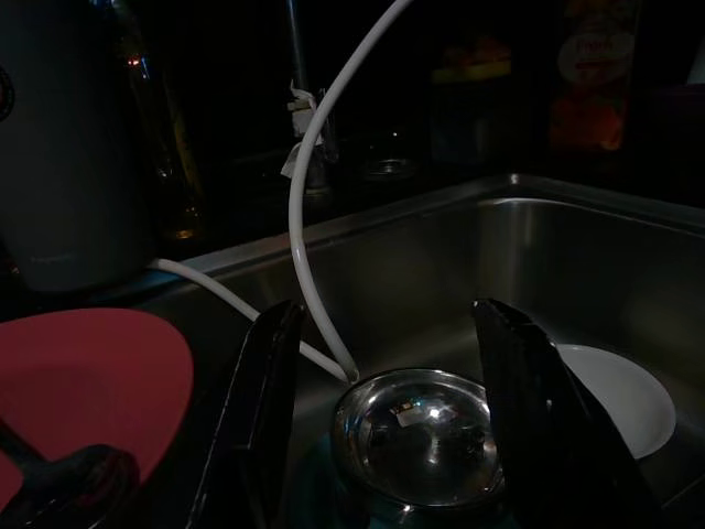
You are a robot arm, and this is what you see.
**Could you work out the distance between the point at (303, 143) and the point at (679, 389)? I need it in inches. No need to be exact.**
About 16 in

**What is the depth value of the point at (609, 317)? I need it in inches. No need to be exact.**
About 19 in

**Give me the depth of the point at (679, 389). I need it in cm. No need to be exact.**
About 42 cm

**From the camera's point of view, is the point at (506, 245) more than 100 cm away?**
No

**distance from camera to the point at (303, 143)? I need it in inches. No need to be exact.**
About 14 in

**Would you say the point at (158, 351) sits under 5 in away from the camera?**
No

